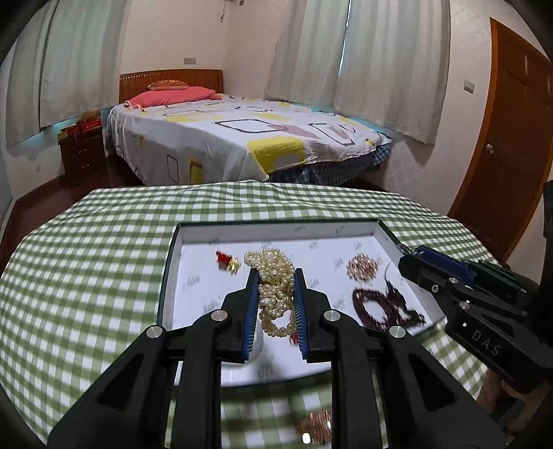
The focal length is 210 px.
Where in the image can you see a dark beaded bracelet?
(380, 307)

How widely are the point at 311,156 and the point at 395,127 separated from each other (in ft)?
3.804

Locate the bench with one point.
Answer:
(86, 259)

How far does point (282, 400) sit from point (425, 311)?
0.730 feet

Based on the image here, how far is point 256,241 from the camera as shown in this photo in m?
0.307

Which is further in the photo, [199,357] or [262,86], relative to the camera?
[262,86]

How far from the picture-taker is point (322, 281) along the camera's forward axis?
0.263 m

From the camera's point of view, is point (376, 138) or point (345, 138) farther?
point (376, 138)

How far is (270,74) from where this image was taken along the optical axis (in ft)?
5.746

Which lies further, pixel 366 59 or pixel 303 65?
pixel 303 65

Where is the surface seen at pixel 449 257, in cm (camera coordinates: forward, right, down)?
(12.1, 13.1, 2.6)

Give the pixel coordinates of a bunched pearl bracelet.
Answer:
(275, 280)

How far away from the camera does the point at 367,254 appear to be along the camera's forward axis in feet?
1.028

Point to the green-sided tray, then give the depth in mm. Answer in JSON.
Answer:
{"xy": [166, 276], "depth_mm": 199}

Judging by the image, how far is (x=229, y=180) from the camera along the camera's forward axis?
53.3 centimetres

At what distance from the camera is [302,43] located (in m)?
1.372

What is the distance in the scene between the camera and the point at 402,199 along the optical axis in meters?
0.569

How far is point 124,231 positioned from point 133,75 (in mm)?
2223

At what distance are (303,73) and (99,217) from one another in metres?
1.904

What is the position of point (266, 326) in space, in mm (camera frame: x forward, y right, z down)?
(112, -6, 60)

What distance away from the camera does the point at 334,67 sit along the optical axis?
4.527 feet
